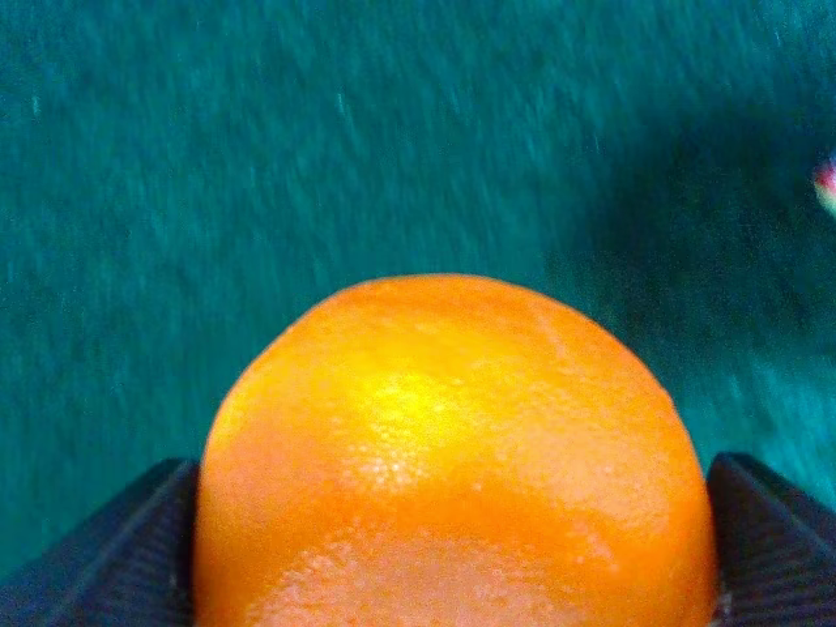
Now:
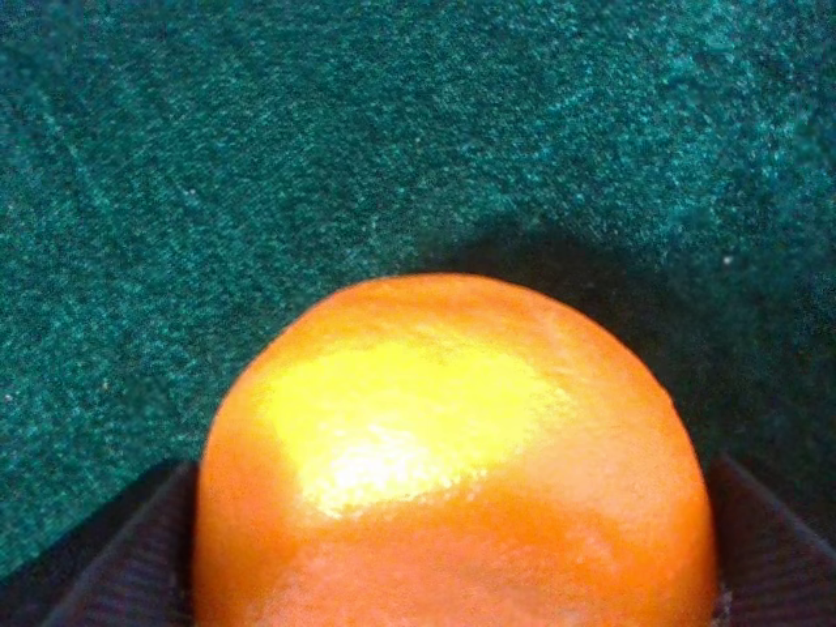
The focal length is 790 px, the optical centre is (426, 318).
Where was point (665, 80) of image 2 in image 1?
out of view
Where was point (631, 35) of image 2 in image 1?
out of view
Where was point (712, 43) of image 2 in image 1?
out of view
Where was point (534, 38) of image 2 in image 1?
out of view
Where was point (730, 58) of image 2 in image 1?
out of view
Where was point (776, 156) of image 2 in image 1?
out of view
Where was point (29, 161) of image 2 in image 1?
out of view
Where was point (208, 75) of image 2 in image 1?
out of view
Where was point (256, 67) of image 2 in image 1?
out of view
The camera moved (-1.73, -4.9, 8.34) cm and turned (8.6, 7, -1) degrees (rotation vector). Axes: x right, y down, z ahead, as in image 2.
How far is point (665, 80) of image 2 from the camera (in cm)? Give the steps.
Same point in image 1: out of view, so can't triangulate
Estimated depth ≈ 14.0 cm
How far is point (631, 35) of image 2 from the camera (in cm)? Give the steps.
Same point in image 1: out of view, so can't triangulate
Estimated depth ≈ 14.0 cm
